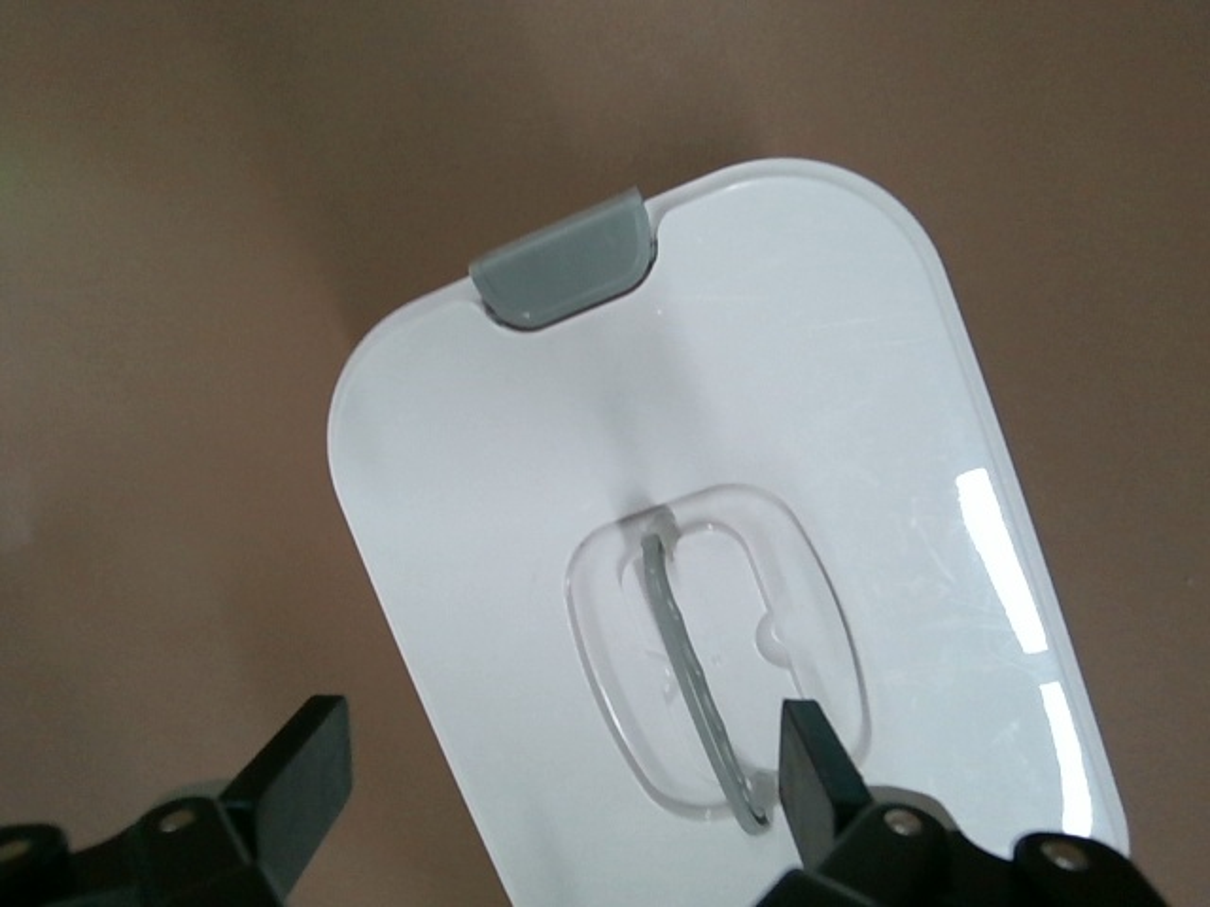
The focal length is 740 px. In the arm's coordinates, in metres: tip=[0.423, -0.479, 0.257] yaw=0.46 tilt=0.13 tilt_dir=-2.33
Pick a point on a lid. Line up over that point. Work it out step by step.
Lid: at (694, 501)
Where the gripper would land: (620, 588)
Gap right in the image ≈ 0.028 m
Gap up in the image ≈ 0.033 m
Image right, in the arm's axes = (cos(yaw), sin(yaw)) = (cos(0.46), sin(0.46)) = (0.896, 0.444)
Image up, in the arm's axes = (-sin(yaw), cos(yaw)) = (-0.444, 0.896)
Move = gap right * image right + gap up * image up = 0.028 * (0.896, 0.444) + 0.033 * (-0.444, 0.896) = (0.010, 0.042) m
Target = tip + move = (0.423, -0.479) + (0.010, 0.042) = (0.433, -0.437) m
Length of the move = sqrt(0.010^2 + 0.042^2) = 0.043 m
Lined up already (within 0.02 m)? 0.043 >= 0.02, so no
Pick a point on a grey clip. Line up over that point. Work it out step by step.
Grey clip: at (594, 256)
Where the gripper would land: (620, 588)
Gap right in the image ≈ -0.005 m
Gap up in the image ≈ 0.120 m
Image right, in the arm's axes = (cos(yaw), sin(yaw)) = (cos(0.46), sin(0.46)) = (0.896, 0.444)
Image up, in the arm's axes = (-sin(yaw), cos(yaw)) = (-0.444, 0.896)
Move = gap right * image right + gap up * image up = -0.005 * (0.896, 0.444) + 0.120 * (-0.444, 0.896) = (-0.058, 0.105) m
Target = tip + move = (0.423, -0.479) + (-0.058, 0.105) = (0.365, -0.374) m
Length of the move = sqrt((-0.058)^2 + 0.105^2) = 0.120 m
Lined up already (within 0.02 m)? 0.120 >= 0.02, so no
